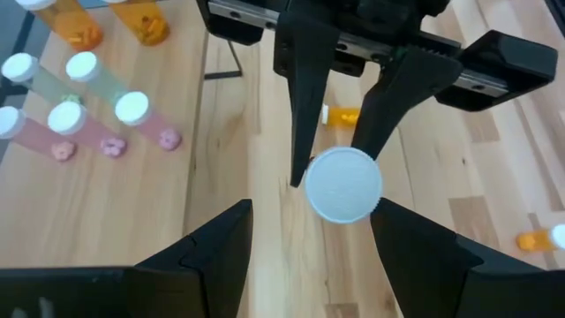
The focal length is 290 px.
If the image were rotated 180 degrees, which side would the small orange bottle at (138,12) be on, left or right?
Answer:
right
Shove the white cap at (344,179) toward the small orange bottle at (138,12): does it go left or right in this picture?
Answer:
left
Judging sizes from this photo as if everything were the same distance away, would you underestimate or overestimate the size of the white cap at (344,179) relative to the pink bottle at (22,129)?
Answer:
overestimate
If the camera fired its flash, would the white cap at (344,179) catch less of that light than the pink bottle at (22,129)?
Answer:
no
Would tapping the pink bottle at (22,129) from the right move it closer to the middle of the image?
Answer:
no
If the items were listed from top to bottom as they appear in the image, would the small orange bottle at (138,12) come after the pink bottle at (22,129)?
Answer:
no
